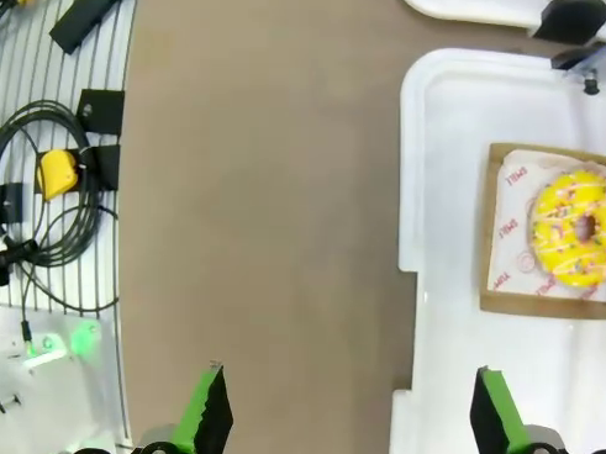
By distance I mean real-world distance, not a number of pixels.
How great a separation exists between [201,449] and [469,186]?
302 mm

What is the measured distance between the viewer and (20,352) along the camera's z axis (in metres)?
0.532

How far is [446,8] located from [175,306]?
350mm

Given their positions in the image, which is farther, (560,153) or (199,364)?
(199,364)

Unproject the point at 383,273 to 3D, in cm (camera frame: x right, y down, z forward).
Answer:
(6.6, 3.8, 36.3)

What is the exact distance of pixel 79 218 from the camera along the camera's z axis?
55.3 centimetres

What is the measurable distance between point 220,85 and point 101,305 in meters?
0.354

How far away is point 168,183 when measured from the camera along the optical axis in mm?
391

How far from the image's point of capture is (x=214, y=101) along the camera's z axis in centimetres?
38.5

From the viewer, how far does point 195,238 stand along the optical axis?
0.387 meters

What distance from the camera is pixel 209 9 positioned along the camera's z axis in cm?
38.6

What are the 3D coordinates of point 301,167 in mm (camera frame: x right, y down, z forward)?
(-1, -50, 373)

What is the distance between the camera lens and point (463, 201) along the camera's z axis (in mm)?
344

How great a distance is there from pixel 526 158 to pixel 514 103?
50 millimetres

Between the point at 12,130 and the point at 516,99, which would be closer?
the point at 516,99

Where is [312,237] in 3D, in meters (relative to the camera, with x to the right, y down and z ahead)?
(0.008, 0.009, 0.372)

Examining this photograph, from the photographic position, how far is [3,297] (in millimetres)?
581

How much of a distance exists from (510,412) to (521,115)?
303 mm

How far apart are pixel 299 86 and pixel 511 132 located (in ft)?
0.602

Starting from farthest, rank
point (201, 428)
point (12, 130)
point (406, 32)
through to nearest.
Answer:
point (12, 130)
point (406, 32)
point (201, 428)

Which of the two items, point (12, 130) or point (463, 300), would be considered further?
point (12, 130)

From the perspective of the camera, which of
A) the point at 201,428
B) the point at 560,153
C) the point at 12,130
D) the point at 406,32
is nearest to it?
the point at 201,428

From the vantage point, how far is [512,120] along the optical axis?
336 millimetres
